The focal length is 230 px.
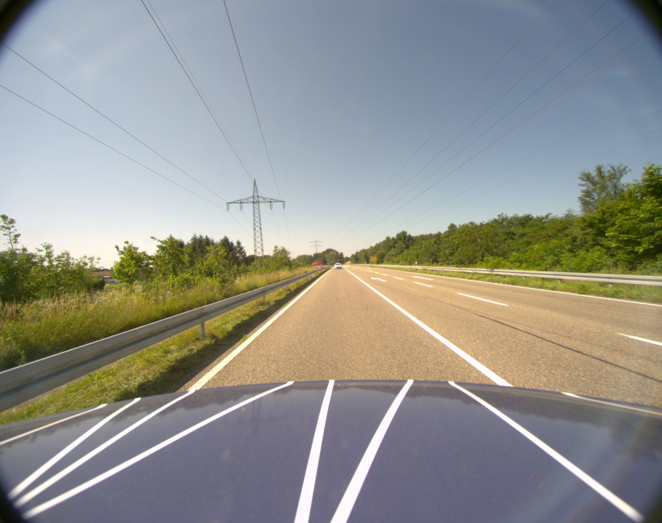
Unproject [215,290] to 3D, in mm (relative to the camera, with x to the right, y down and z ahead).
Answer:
(-5757, 1290, 11415)

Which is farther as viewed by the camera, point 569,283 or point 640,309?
point 569,283

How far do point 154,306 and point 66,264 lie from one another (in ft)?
36.9

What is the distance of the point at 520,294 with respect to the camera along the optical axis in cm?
1021

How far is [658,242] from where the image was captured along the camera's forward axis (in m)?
11.3

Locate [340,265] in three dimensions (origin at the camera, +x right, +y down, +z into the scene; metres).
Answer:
(2.14, 0.48, 59.82)

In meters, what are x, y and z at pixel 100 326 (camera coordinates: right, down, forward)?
(-5.94, 1.60, 5.96)

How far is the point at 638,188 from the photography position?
12.2 m

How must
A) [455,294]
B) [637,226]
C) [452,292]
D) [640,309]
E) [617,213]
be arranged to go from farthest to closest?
1. [617,213]
2. [637,226]
3. [452,292]
4. [455,294]
5. [640,309]

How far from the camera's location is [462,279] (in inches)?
704

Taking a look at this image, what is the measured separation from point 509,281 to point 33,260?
2602 centimetres

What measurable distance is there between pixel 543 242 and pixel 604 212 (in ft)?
12.9

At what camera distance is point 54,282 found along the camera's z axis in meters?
14.2

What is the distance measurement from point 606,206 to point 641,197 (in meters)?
4.28

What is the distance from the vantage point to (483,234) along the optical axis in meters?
27.1

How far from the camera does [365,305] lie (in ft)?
29.4

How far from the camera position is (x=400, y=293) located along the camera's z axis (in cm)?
1186

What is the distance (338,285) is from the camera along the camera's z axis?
55.9ft

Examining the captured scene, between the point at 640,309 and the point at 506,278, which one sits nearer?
the point at 640,309

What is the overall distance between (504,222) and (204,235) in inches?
3267

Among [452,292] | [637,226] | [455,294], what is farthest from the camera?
[637,226]

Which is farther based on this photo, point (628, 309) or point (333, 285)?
point (333, 285)

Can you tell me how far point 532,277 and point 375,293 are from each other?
8141 mm
